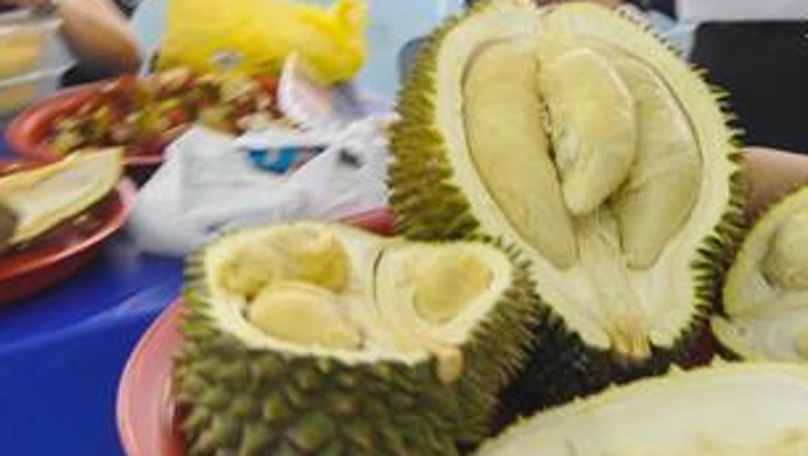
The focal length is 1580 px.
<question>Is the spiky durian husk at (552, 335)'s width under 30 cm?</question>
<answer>yep</answer>
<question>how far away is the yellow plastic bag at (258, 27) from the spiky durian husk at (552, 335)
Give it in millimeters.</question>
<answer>The distance is about 1075 mm.</answer>
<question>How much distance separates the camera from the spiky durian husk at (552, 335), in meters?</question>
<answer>Maybe 0.788 m.</answer>
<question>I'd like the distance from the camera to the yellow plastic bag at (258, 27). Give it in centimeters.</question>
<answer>Maybe 179.5 cm.</answer>
